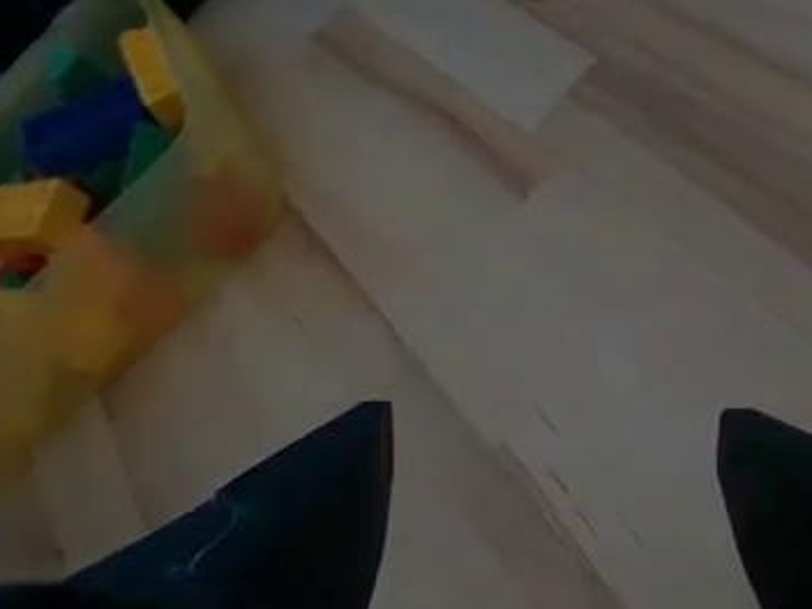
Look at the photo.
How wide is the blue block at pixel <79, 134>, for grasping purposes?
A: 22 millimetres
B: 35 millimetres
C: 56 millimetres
B: 35 millimetres
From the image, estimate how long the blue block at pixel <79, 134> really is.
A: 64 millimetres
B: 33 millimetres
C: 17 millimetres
A: 64 millimetres
